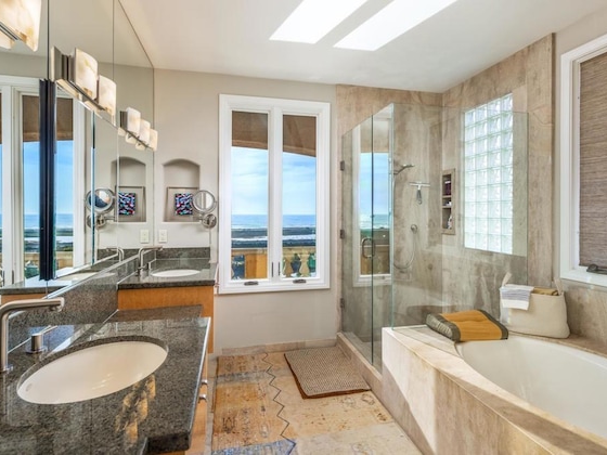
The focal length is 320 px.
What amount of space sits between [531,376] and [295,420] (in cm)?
149

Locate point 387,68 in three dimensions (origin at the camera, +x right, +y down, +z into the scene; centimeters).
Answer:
(72, -137, 276)

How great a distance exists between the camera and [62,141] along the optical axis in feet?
4.34

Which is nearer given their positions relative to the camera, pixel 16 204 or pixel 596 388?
pixel 16 204

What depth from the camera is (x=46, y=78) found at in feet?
3.88

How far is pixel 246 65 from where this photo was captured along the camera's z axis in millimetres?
2698

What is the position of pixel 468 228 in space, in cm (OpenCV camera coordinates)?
(144, 0, 280)

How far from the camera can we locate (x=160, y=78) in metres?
2.78

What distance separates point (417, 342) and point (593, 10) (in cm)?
229

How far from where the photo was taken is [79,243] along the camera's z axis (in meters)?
1.53

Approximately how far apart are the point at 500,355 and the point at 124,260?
2.57 meters

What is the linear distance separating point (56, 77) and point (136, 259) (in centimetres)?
148

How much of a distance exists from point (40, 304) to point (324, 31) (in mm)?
2221

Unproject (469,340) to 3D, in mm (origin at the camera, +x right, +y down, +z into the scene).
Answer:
(1037, 707, 2001)

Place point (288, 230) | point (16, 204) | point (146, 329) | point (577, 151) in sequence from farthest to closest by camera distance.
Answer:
1. point (288, 230)
2. point (577, 151)
3. point (146, 329)
4. point (16, 204)

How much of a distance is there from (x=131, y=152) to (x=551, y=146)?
9.76 ft

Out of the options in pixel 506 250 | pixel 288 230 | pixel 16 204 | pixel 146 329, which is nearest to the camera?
pixel 16 204

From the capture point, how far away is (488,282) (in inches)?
103

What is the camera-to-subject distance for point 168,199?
2833mm

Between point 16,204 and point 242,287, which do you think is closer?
point 16,204

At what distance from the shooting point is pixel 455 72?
9.31 ft

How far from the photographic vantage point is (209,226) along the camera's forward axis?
2825mm

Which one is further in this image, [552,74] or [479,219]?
[479,219]
